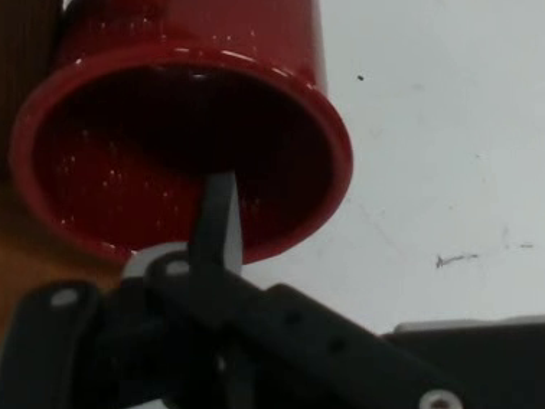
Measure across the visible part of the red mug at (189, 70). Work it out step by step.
Real size: about 7.9 cm
Endpoints: (63, 37), (333, 108)
Size in the image = sqrt((333 - 63)^2 + (108 - 37)^2) = 279 px
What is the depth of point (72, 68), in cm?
22.8
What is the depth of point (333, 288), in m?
0.342
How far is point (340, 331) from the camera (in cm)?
11.1
